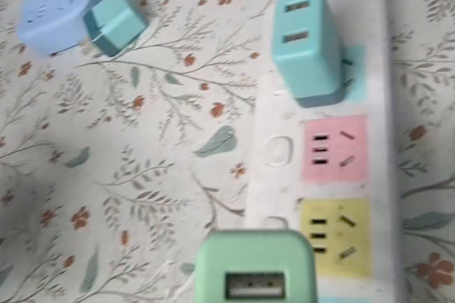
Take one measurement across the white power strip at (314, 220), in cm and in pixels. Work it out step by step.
Actual span ≈ 7.6 cm
Edge pixels: (246, 225), (398, 215)
Apparent span = √((398 - 246)² + (225 - 215)²) = 152 px
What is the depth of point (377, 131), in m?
0.198
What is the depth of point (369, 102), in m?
0.206
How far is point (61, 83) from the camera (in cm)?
37.3
